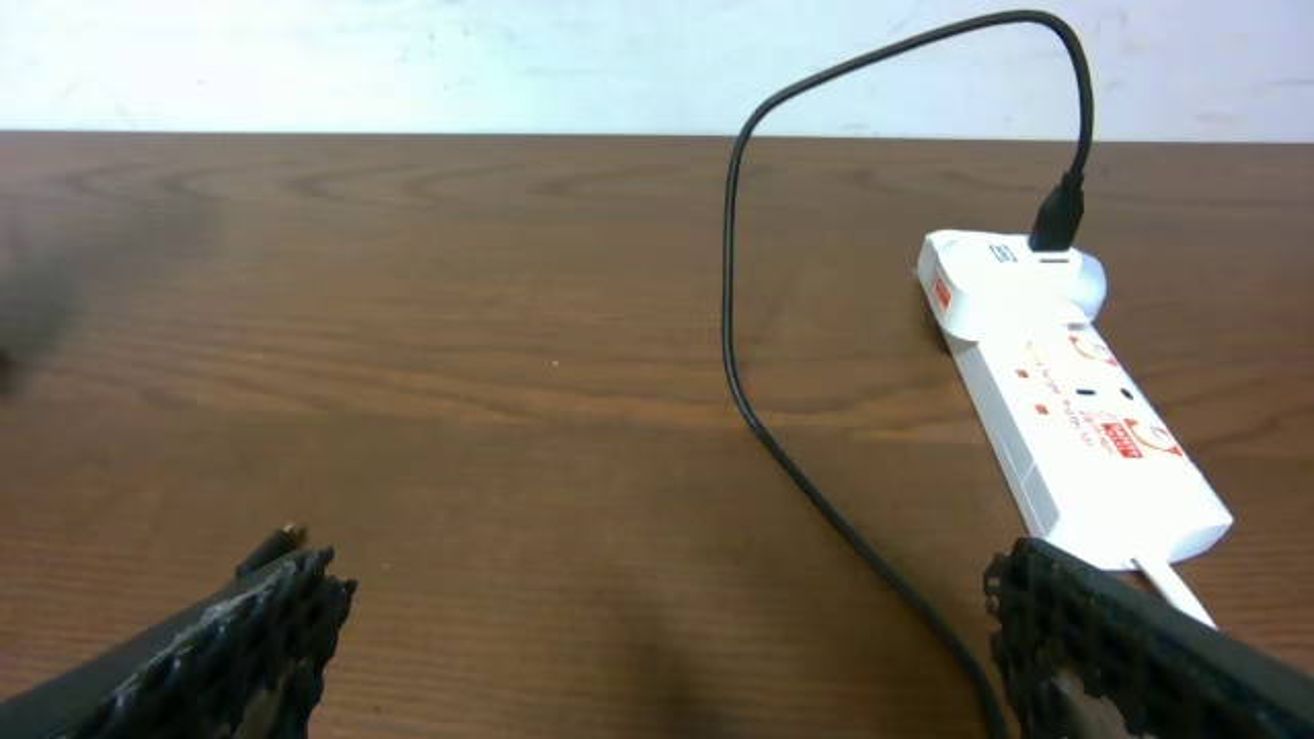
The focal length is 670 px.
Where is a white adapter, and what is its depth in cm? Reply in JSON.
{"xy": [1115, 495], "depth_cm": 23.5}
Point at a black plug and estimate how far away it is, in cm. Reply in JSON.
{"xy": [1060, 214], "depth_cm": 28.9}
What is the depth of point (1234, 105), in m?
0.518
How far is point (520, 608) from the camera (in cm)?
23.4
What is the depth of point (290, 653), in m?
0.086
